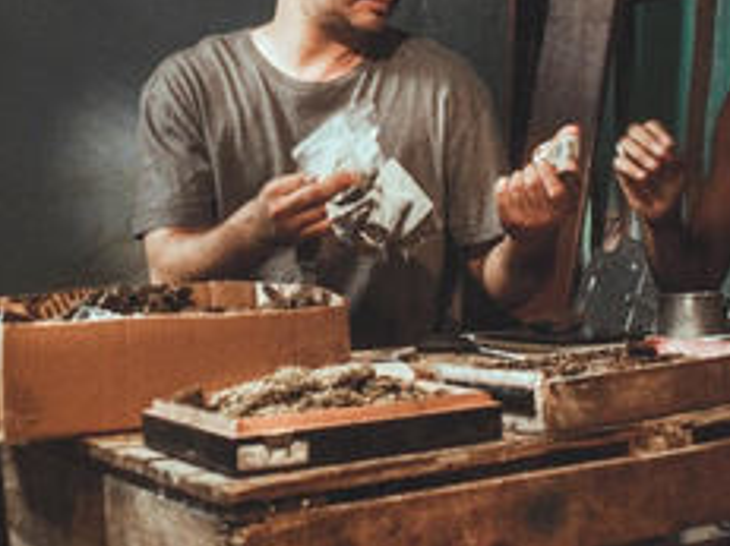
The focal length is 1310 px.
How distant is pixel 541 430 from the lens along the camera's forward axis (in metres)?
1.70

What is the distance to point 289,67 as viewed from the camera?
3.13 metres

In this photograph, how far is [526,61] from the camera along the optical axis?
439 cm

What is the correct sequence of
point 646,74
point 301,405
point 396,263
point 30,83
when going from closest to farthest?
point 301,405
point 396,263
point 30,83
point 646,74

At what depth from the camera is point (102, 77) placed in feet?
12.8

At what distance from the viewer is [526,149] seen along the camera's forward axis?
4.32 m

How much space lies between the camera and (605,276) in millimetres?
3969

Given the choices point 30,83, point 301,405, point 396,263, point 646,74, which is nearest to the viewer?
point 301,405

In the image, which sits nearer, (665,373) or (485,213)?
(665,373)

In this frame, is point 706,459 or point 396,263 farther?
point 396,263

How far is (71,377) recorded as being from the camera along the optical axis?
5.55 ft

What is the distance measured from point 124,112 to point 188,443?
2.53 meters

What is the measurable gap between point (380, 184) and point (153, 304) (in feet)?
3.06

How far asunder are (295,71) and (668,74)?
70.3 inches

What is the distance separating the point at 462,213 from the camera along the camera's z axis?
10.4ft

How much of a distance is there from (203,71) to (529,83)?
163 centimetres

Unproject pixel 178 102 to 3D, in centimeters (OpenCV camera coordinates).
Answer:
(-44, -40, 301)

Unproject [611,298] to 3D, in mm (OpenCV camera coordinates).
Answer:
(712, 69, 3846)

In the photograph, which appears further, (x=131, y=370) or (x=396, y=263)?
(x=396, y=263)

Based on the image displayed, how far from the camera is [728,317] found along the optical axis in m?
2.34

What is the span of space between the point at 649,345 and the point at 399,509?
1.95ft

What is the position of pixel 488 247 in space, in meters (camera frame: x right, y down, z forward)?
(0.29, -0.06, 3.16)

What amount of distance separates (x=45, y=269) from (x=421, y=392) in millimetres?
2337
